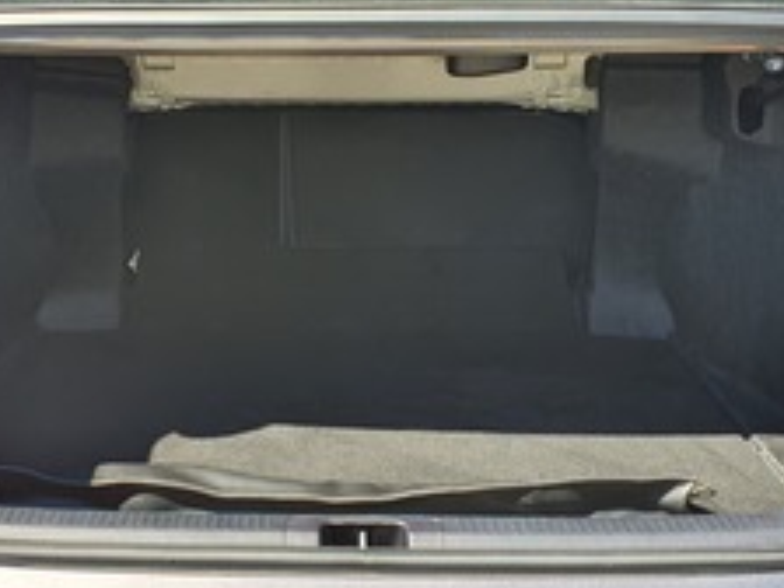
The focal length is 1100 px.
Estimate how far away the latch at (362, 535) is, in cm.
97.5
